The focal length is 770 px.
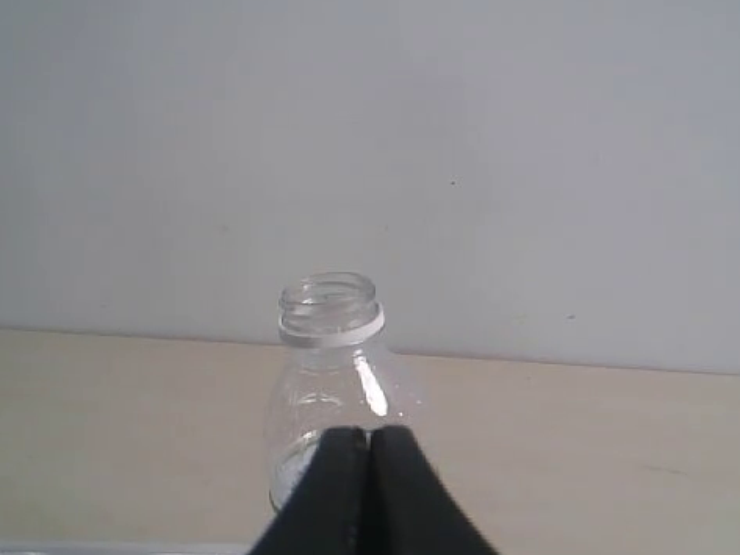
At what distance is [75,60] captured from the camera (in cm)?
72.3

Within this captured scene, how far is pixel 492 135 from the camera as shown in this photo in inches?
24.35

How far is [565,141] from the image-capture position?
60.1 cm

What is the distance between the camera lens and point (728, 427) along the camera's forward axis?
0.57 m

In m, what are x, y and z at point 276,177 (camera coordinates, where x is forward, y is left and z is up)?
(0.706, 0.086, 0.092)

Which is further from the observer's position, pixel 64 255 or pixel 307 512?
pixel 64 255

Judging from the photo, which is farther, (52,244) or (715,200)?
(52,244)

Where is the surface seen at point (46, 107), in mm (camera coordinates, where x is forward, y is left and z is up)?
(760, 319, 168)

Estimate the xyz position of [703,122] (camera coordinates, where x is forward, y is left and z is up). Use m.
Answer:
(0.564, -0.241, 0.112)

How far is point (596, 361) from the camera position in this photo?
0.68 metres

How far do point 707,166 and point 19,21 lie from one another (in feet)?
2.03

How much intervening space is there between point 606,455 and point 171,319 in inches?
18.90

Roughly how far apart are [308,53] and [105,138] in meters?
0.24

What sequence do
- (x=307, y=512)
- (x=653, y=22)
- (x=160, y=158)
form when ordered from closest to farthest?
(x=307, y=512) → (x=653, y=22) → (x=160, y=158)

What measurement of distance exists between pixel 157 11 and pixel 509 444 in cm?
46.7

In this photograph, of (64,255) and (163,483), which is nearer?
(163,483)

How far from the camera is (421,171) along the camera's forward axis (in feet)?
2.14

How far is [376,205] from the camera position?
0.68m

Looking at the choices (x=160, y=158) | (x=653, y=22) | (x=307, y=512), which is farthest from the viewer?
(x=160, y=158)

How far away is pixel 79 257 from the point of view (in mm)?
836

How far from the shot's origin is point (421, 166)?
651 millimetres

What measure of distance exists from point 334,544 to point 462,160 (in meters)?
0.58

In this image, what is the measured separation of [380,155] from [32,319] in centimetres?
49.6
